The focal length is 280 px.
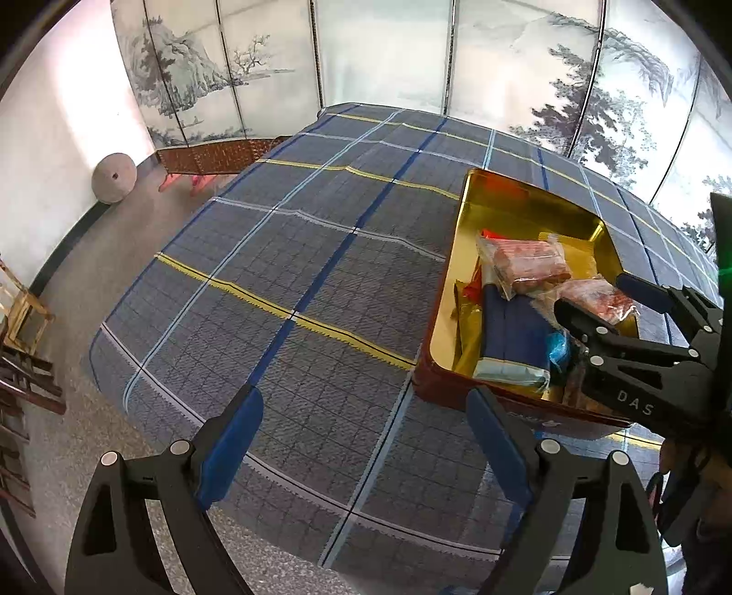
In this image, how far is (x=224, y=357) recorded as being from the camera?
19.5cm

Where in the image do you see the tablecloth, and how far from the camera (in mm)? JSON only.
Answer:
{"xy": [284, 284], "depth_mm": 233}

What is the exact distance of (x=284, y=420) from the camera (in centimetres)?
17.0

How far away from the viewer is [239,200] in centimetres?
30.8

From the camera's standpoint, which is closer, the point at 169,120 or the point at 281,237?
the point at 281,237

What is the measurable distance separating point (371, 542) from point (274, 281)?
213 mm

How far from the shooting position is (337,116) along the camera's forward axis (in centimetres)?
46.7

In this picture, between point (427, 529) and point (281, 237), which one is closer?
point (427, 529)

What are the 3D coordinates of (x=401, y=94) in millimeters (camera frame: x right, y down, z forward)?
(134, -801, 807)

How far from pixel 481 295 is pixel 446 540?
0.545 feet

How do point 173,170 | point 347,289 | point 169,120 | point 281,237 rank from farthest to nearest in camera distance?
point 173,170 → point 169,120 → point 281,237 → point 347,289

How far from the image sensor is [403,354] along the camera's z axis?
0.196m

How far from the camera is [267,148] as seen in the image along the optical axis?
1.192m

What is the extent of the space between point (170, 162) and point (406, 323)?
2128 mm

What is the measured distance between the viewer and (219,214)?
0.295 m

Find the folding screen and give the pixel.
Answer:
(389, 55)

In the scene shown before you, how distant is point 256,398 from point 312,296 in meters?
0.134

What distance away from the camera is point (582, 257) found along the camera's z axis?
21.5 centimetres

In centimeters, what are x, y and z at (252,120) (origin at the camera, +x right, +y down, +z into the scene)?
(-54.5, -92.5, 105.8)
